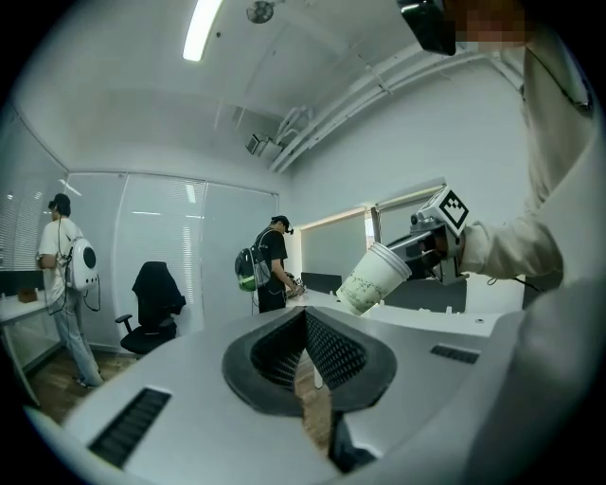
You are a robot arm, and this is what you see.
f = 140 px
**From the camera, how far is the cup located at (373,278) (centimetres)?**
16.9 cm

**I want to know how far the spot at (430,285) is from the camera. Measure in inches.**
34.0 in

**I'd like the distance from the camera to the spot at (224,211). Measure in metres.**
1.772 m

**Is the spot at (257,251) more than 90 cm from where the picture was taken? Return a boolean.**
true

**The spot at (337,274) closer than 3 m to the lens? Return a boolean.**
true

